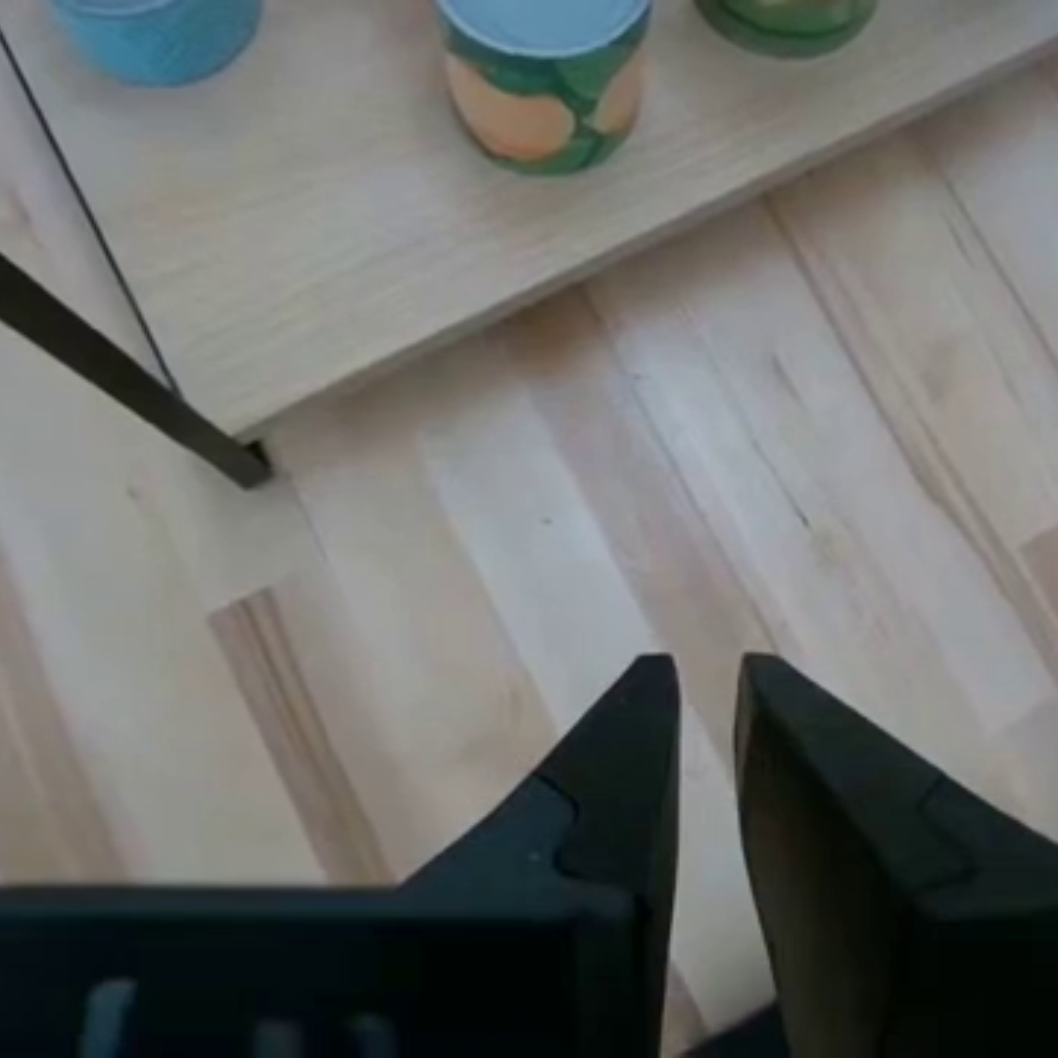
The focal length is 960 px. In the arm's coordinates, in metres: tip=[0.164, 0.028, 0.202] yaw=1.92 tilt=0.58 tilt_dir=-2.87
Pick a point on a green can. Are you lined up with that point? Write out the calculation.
Green can: at (545, 57)
Going straight down, the gripper lands at: (622, 734)
Gap right in the image ≈ -0.025 m
Gap up in the image ≈ 0.173 m
Image right, in the arm's axes = (cos(yaw), sin(yaw)) = (cos(1.92), sin(1.92)) = (-0.342, 0.940)
Image up, in the arm's axes = (-sin(yaw), cos(yaw)) = (-0.940, -0.342)
Move = gap right * image right + gap up * image up = -0.025 * (-0.342, 0.940) + 0.173 * (-0.940, -0.342) = (-0.154, -0.083) m
Target = tip + move = (0.164, 0.028) + (-0.154, -0.083) = (0.010, -0.055) m
Distance to move = sqrt((-0.154)^2 + (-0.083)^2) = 0.175 m
Lined up (within 0.02 m)? 0.175 >= 0.02, so no
